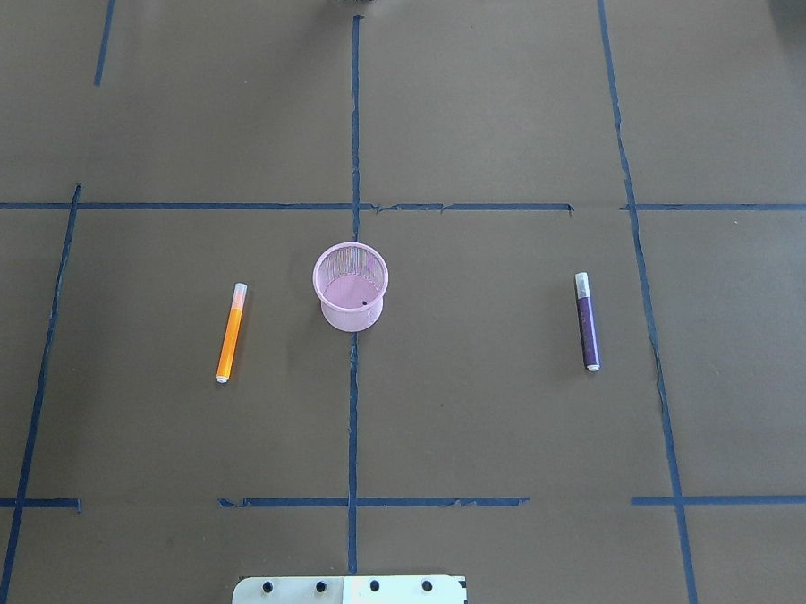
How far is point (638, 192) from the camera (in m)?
0.906
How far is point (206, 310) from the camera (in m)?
0.843
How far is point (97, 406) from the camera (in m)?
0.793
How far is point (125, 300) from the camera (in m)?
0.848
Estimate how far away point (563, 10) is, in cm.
102.8
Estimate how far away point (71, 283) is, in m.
0.853
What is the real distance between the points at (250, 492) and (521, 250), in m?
0.480
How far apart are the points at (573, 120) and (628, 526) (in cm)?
57.6
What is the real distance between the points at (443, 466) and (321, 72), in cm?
61.8
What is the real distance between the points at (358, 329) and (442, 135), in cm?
32.8
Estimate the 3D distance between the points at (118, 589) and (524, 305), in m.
0.607
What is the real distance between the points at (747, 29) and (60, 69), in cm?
110.4
